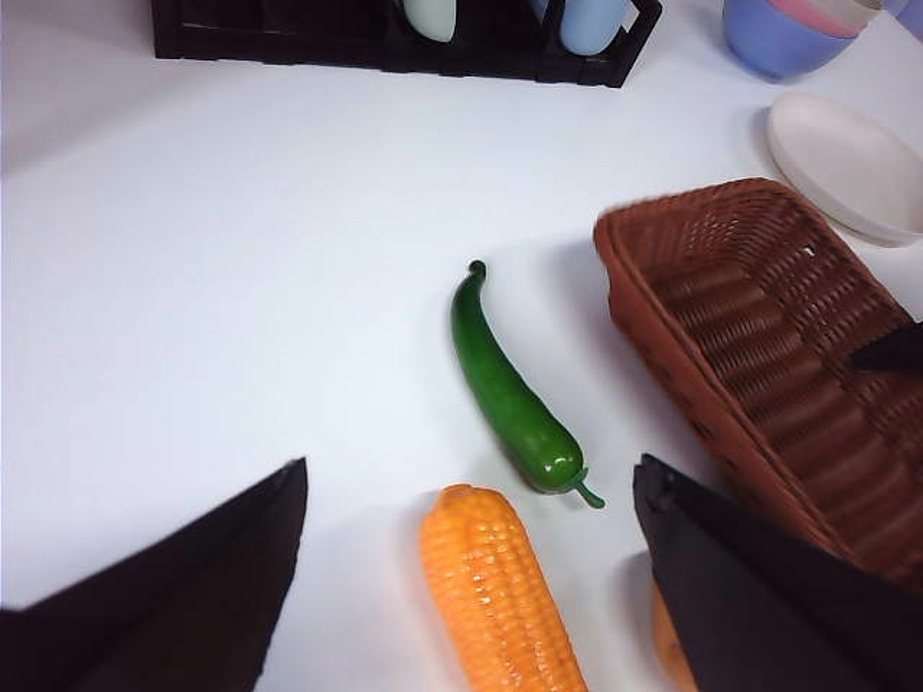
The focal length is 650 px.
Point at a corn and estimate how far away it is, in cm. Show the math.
Position in the image: (499, 590)
Endpoints: (441, 619), (543, 578)
Apparent size = √((543 - 441)² + (619 - 578)²) = 110 px
Actual size ≈ 4.6 cm
Distance = focal length · actual size / apparent size = 650 · 4.6 / 110 = 27.2 cm
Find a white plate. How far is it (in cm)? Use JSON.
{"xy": [851, 159], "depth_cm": 67.9}
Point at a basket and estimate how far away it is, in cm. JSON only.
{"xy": [763, 348], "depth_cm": 44.4}
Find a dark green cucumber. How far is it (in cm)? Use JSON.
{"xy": [508, 395], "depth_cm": 35.0}
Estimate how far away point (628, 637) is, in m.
0.325
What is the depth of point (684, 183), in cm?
57.4
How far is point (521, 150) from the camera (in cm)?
53.1
